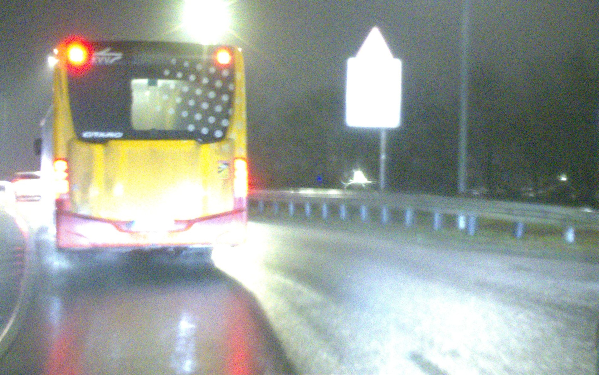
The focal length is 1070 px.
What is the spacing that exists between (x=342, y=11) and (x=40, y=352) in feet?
58.9

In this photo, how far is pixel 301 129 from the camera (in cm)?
2571

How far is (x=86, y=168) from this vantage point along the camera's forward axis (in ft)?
43.2

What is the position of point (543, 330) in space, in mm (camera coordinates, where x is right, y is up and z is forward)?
(2226, -1316, 9651)

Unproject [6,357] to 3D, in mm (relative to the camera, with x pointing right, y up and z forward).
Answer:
(-2264, -1341, 8321)

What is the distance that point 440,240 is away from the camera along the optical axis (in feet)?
62.3

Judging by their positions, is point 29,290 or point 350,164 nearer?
point 29,290

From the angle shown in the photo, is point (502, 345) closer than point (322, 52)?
Yes

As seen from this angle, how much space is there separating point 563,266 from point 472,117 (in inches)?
292

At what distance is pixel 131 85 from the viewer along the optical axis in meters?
13.3

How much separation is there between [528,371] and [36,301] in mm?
6197

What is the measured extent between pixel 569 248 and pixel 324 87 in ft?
35.1

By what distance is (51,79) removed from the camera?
43.0ft

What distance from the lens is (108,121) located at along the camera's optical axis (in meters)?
13.3

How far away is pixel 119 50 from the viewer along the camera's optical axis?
43.3ft

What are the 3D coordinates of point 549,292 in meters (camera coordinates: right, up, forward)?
(2.88, -1.24, 12.23)

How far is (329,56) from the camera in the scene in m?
25.6

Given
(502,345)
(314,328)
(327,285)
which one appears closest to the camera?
(502,345)

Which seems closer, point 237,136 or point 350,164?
point 237,136

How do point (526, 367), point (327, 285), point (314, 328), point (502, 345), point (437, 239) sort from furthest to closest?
point (437, 239) > point (327, 285) > point (314, 328) > point (502, 345) > point (526, 367)

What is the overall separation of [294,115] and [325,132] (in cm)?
83

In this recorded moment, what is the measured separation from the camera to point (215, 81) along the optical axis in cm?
1346

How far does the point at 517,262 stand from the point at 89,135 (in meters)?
6.64
